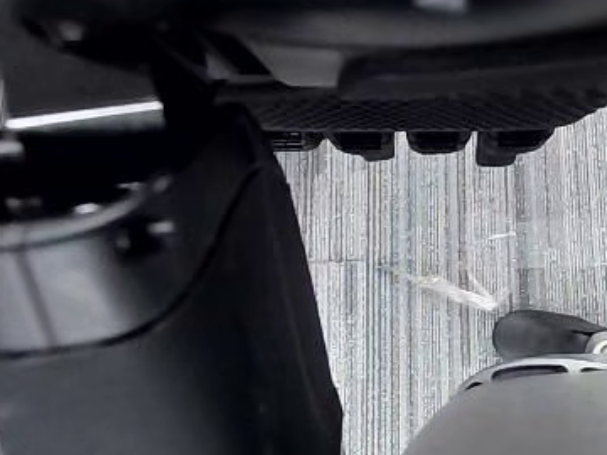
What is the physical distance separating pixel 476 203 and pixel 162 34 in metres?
0.593

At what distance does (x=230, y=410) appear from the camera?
0.044 metres

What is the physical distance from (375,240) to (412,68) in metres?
0.591

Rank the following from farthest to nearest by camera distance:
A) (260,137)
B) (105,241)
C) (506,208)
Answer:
(506,208), (260,137), (105,241)

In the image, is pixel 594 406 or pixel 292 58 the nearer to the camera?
pixel 292 58

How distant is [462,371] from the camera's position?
575mm

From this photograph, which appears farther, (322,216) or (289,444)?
(322,216)

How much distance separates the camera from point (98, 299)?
0.122ft

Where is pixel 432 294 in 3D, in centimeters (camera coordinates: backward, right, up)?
(-60.1, 15.6, -8.1)

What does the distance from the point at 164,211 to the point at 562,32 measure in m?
0.040

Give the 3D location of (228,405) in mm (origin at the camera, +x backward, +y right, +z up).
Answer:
(-44, -6, -15)

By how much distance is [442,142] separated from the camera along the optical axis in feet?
0.344

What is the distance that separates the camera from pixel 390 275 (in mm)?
622

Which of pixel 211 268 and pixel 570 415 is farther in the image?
pixel 570 415

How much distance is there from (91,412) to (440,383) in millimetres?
596

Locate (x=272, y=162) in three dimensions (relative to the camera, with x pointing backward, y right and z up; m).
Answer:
(-0.060, -0.003, 0.007)

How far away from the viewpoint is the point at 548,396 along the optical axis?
84mm

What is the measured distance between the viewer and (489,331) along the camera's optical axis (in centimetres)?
57.2

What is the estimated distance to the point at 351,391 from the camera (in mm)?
620

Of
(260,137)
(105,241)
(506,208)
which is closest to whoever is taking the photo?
(105,241)

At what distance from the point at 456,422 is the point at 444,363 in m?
0.537

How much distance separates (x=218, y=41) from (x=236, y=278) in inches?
0.89

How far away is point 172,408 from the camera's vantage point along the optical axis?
1.59 inches
